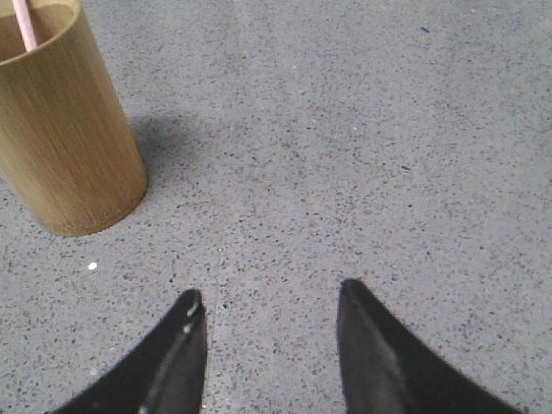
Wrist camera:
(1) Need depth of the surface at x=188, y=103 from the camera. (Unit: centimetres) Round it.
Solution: Its depth is about 40 centimeters.
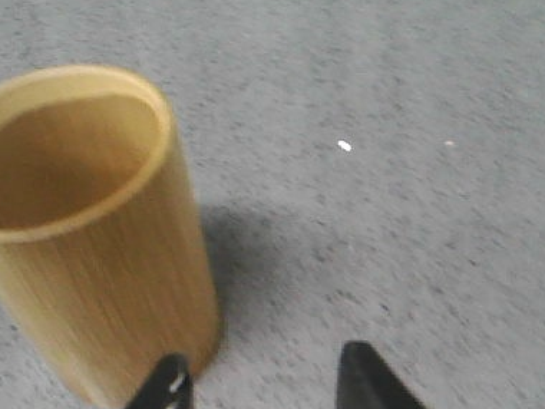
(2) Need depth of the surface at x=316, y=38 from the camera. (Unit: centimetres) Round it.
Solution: Its depth is about 46 centimeters.
